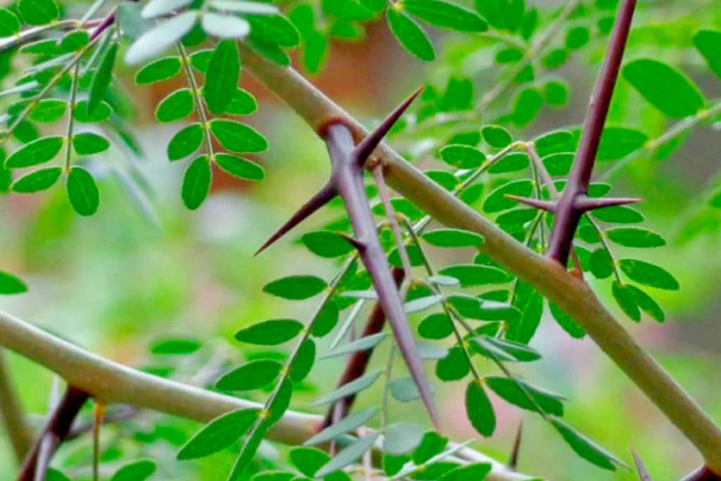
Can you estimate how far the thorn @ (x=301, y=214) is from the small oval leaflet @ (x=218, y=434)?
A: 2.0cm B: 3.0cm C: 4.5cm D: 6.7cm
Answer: D
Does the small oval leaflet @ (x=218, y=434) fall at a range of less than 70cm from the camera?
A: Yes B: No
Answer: A
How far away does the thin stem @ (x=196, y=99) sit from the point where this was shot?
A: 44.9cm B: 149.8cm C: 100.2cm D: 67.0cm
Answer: A
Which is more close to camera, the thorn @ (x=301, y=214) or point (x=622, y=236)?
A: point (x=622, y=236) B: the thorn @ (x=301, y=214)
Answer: B
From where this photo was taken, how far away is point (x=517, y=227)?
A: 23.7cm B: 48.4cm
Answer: B
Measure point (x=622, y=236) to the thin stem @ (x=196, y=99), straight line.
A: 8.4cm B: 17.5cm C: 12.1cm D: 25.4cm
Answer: C
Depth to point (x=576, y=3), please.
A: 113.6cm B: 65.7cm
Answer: B
